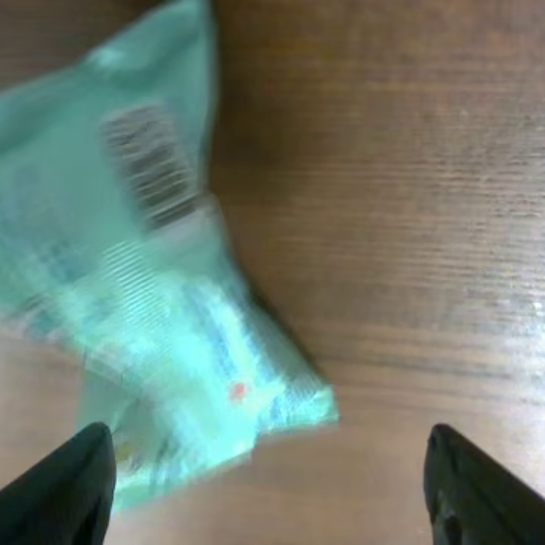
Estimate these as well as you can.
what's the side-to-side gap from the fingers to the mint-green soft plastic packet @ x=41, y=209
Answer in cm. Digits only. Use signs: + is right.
-4.0
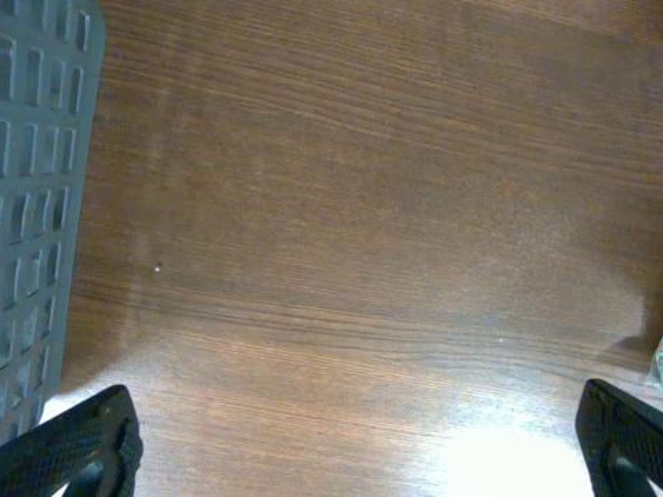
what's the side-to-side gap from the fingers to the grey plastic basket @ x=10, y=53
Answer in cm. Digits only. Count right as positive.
-16.9
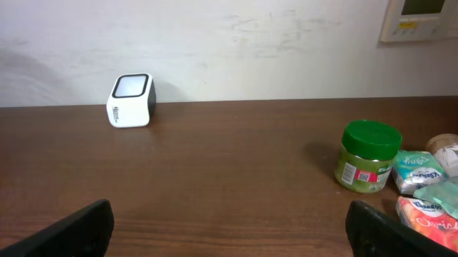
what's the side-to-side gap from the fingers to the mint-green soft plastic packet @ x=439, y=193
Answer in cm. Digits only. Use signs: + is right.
+24.8
